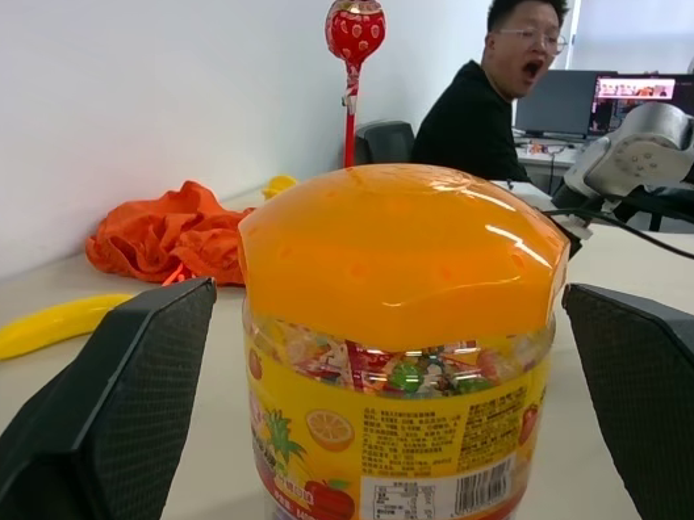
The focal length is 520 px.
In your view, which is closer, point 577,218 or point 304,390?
point 304,390

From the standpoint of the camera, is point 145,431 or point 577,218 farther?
point 577,218

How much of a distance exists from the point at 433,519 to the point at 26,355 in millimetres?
448

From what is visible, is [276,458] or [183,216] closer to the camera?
[276,458]

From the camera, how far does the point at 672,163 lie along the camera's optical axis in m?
0.396

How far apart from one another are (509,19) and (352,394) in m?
1.135

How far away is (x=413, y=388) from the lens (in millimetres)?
150

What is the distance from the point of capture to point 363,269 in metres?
0.155

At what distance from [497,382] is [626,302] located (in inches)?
3.09

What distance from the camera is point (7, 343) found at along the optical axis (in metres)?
0.458

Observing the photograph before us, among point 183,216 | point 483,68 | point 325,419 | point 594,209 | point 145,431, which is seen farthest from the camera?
point 483,68

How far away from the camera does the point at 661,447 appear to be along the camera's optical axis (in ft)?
0.232

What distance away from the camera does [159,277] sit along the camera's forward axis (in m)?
0.625

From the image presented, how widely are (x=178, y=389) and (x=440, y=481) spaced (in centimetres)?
11.2

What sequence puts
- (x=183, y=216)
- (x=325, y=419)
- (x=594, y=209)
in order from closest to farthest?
(x=325, y=419) → (x=594, y=209) → (x=183, y=216)

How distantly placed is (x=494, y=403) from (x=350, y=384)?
0.149ft

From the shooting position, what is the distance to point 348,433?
0.159m

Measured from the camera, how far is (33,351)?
483 mm

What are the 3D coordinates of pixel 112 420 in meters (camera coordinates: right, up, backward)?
(-0.028, -0.019, -0.062)

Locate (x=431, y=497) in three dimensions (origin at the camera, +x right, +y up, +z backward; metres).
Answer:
(0.027, -0.076, -0.166)

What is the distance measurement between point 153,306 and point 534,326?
121 millimetres

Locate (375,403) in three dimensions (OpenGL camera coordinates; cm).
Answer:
(0.8, -4.2, -15.3)

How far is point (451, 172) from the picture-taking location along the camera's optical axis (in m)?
0.215
